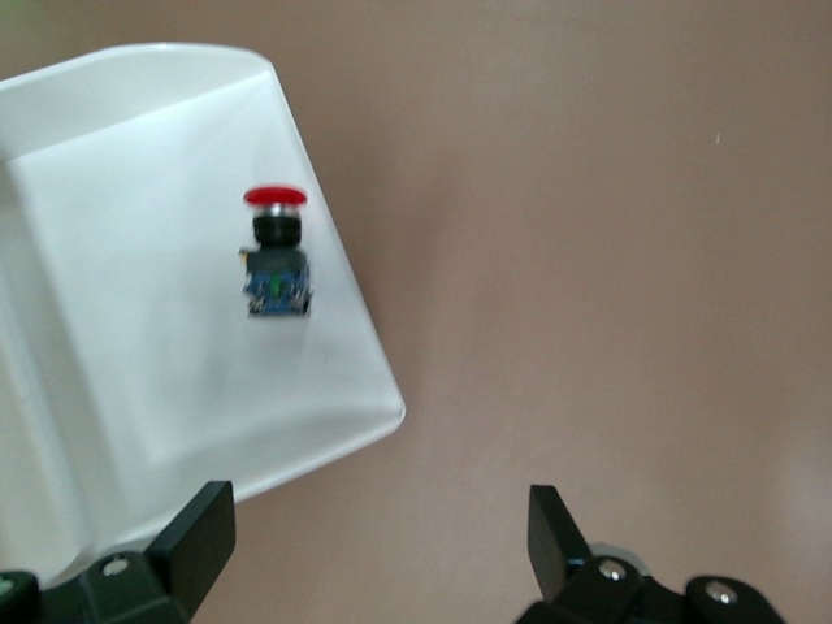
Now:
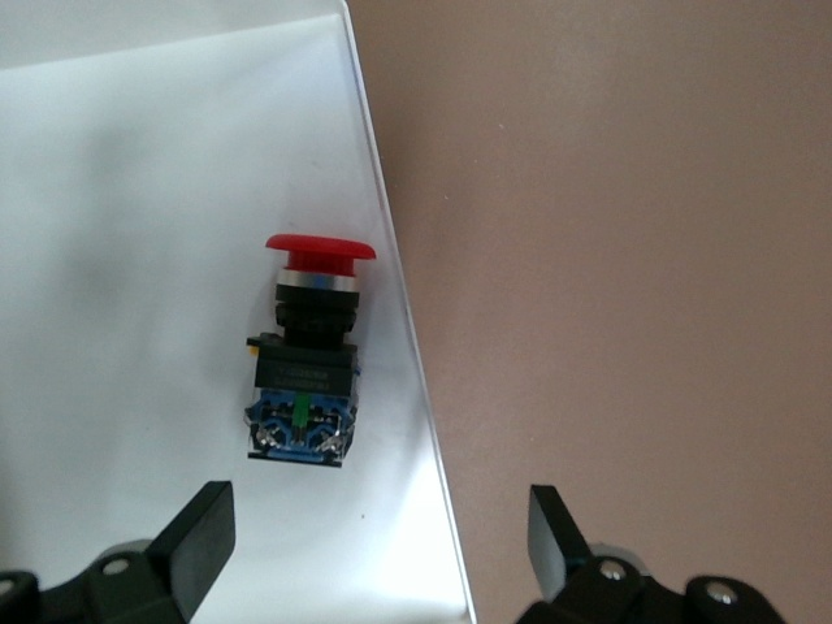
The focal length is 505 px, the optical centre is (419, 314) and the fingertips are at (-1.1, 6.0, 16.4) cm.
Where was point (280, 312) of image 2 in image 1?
[256, 233]
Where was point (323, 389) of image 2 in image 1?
[286, 269]
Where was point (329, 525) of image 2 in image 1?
[307, 368]
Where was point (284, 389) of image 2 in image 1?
[263, 273]
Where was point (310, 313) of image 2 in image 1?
[272, 230]
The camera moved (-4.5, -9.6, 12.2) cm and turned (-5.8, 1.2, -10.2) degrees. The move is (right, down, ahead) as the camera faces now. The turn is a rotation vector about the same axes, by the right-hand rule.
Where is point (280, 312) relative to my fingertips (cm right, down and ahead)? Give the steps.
In image 1: (256, 233)
Lens distortion: small
Corrected for the turn = (256, 233) rotated by (5.8, -1.2, 10.2) degrees = (262, 149)
Disparity in y = 149 - 312 = -163 px
Pixels from centre = 149 - 314 = -165 px
Depth = (focal length · move down - pixels from centre · move ahead) / disparity = (505 · (-9.6) - (-165) · 12.2) / (-163) = (-4848 - (-2013)) / (-163) = -2835 / (-163) = 17.4 cm
Right of the camera = (x - centre x) · depth / focal length = (280 - 419) · 17.4 / 505 = -4.8 cm
Down from the camera = (y - centre y) · depth / focal length = (312 - 314) · 17.4 / 505 = -0.1 cm
Offset = (right, down, depth) - fingertips = (-4.8, -0.1, 17.4) - (-1.1, 6.0, 16.4) = (-3.7, -6.1, 1.0) cm
Between the fingers? no
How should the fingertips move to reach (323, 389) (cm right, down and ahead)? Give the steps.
In image 1: (286, 269)
Lens distortion: small
Corrected for the turn = (286, 269) rotated by (5.8, -1.2, 10.2) degrees = (287, 192)
Disparity in y = 192 - 389 = -197 px
Pixels from centre = 192 - 314 = -122 px
Depth = (focal length · move down - pixels from centre · move ahead) / disparity = (505 · (-9.6) - (-122) · 12.2) / (-197) = (-4848 - (-1488.4)) / (-197) = -3359.6 / (-197) = 17.1 cm
Right of the camera = (x - centre x) · depth / focal length = (323 - 419) · 17.1 / 505 = -3.3 cm
Down from the camera = (y - centre y) · depth / focal length = (389 - 314) · 17.1 / 505 = 2.5 cm
Offset = (right, down, depth) - fingertips = (-3.3, 2.5, 17.1) - (-1.1, 6.0, 16.4) = (-2.2, -3.5, 0.7) cm
Between the fingers? no
